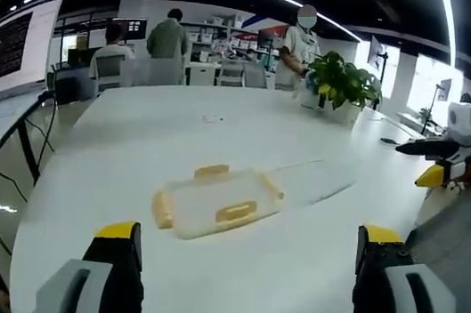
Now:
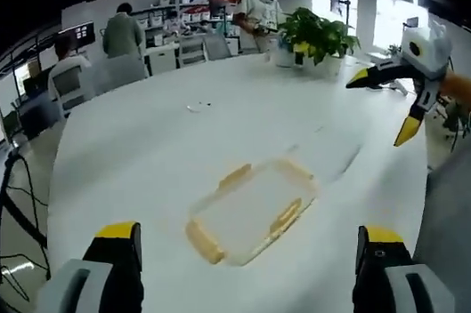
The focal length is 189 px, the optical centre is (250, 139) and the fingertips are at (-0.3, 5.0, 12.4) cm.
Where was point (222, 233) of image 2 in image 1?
[180, 209]
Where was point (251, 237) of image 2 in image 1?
[201, 221]
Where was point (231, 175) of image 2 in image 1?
[206, 169]
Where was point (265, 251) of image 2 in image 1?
[208, 235]
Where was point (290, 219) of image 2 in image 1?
[242, 218]
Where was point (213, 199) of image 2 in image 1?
[187, 185]
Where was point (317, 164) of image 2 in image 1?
[293, 187]
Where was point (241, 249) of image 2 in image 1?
[188, 226]
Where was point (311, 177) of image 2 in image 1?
[280, 195]
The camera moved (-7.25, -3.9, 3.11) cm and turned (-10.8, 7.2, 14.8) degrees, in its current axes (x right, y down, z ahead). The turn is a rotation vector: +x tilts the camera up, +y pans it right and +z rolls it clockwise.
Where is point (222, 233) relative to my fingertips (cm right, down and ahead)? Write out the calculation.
Match in image 1: (180, 209)
Lens distortion: large, but it has little effect on this depth
Without the rotation = (180, 209) rotated by (10.8, -7.2, -14.8) degrees = (173, 191)
Parallax in x = 173 - 222 = -49 px
Pixels from centre = 173 - 250 = -77 px
Depth = (focal length · move right - pixels from centre · move ahead) / parallax = (189 · (-7.25) - (-77) · 3.11) / (-49) = (-1370.25 - (-239.47)) / (-49) = -1130.78 / (-49) = 23.1 cm
Right of the camera ≈ -3.7 cm
Down from the camera ≈ 12.8 cm
Offset = (right, down, depth) - fingertips = (-3.7, 12.8, 23.1) - (-0.3, 5.0, 12.4) = (-3.4, 7.8, 10.7) cm
Is that point where the fingertips would close? no
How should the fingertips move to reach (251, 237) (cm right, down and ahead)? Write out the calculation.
Match in image 1: (201, 221)
Lens distortion: large, but it has little effect on this depth
Without the rotation = (201, 221) rotated by (10.8, -7.2, -14.8) degrees = (197, 196)
Parallax in x = 197 - 251 = -54 px
Pixels from centre = 197 - 250 = -53 px
Depth = (focal length · move right - pixels from centre · move ahead) / parallax = (189 · (-7.25) - (-53) · 3.11) / (-54) = (-1370.25 - (-164.83)) / (-54) = -1205.42 / (-54) = 22.3 cm
Right of the camera ≈ 0.1 cm
Down from the camera ≈ 13.0 cm
Offset = (right, down, depth) - fingertips = (0.1, 13.0, 22.3) - (-0.3, 5.0, 12.4) = (0.4, 8.0, 9.9) cm
Is that point where the fingertips would close? no
